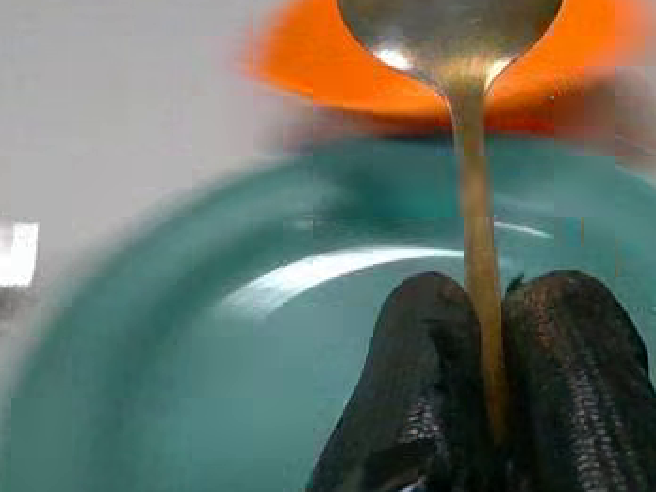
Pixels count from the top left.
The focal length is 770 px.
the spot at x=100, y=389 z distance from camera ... 259 mm
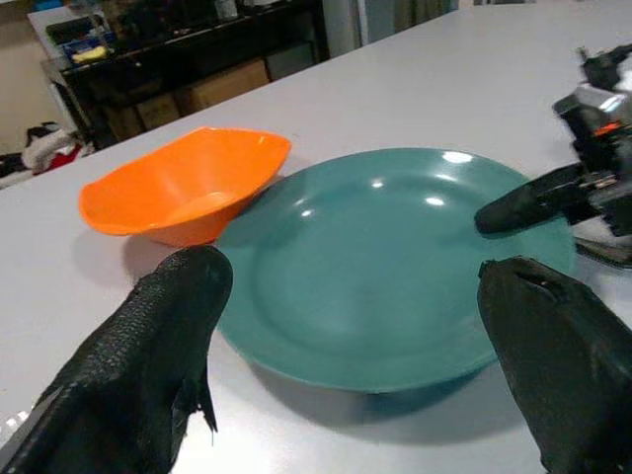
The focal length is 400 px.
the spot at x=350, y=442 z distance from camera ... 189 mm
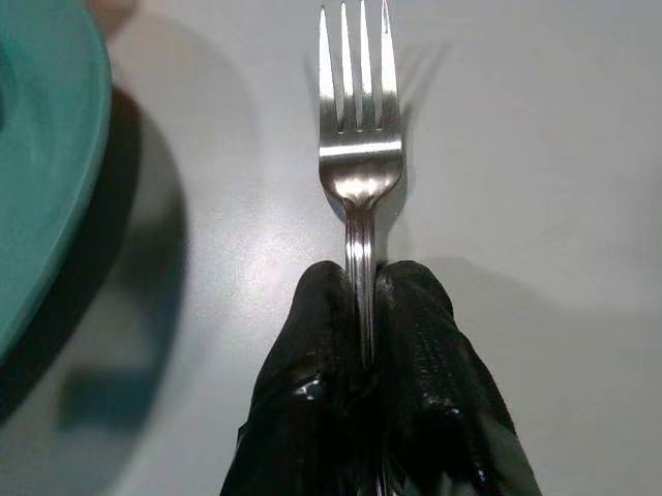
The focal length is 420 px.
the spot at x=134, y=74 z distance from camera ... 148 mm
